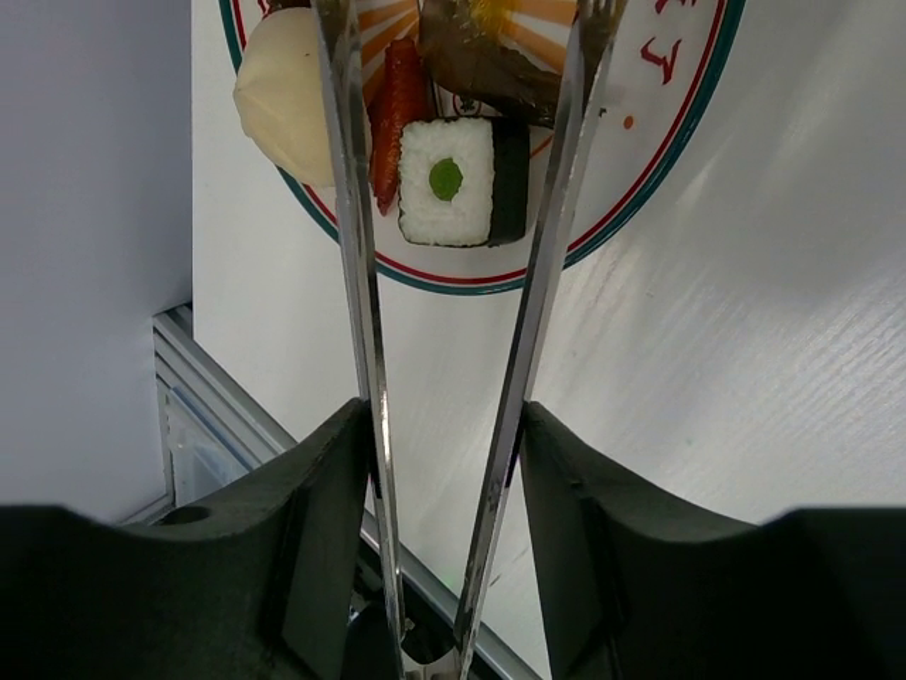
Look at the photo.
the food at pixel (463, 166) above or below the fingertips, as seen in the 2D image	above
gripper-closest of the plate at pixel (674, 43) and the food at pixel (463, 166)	the food
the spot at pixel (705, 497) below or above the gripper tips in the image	below
